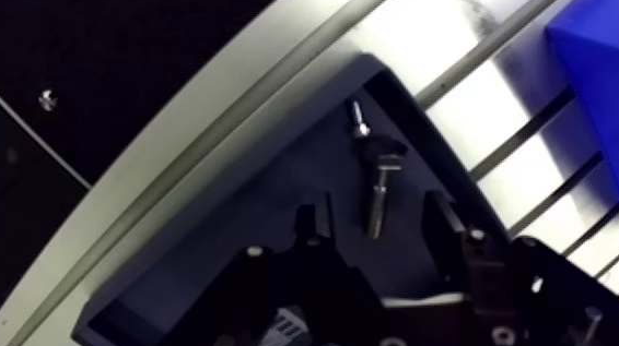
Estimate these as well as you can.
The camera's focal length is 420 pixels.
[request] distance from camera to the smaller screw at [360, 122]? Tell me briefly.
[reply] Looks like 168mm.
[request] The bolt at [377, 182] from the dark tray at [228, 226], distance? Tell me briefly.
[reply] I get 72mm.
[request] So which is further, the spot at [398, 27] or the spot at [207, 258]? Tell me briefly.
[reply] The spot at [207, 258] is further.
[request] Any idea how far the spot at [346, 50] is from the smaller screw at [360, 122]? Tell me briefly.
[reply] Roughly 30mm in a straight line.
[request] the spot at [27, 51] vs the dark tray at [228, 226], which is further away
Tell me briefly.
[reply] It's the spot at [27, 51].
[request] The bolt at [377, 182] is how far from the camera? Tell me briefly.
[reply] About 175mm.
